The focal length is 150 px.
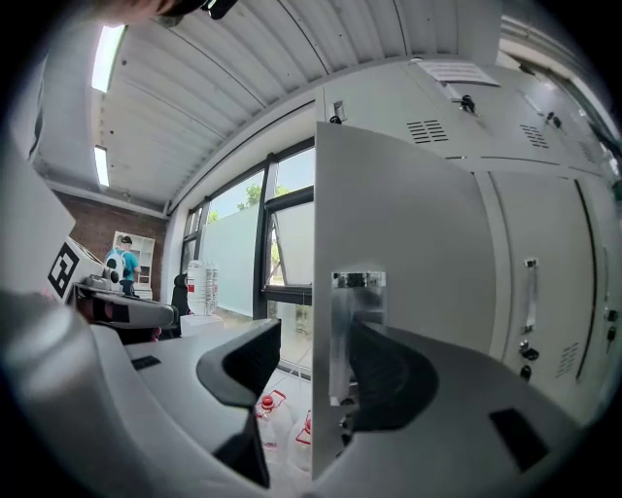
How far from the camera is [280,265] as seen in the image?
1371 millimetres

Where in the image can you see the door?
(408, 243)

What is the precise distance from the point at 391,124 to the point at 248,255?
63.15 inches

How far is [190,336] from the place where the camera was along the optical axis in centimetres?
78.7

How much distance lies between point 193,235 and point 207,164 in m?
1.397

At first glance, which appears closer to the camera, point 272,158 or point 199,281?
point 199,281

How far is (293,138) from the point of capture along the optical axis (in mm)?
1309

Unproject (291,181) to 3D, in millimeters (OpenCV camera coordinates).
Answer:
(-231, -694, 1417)

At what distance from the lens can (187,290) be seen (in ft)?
4.328

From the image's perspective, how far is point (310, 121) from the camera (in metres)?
1.111

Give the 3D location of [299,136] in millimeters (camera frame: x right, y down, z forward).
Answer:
(-142, -1154, 1289)

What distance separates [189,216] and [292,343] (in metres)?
3.378

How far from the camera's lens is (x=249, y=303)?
4.774 ft

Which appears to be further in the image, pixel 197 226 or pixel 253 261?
pixel 197 226

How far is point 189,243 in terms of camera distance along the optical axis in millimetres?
2529

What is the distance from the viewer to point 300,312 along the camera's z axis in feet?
4.038

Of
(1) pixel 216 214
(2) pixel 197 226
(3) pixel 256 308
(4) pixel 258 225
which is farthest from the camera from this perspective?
(2) pixel 197 226

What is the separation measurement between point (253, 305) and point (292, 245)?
0.667 meters
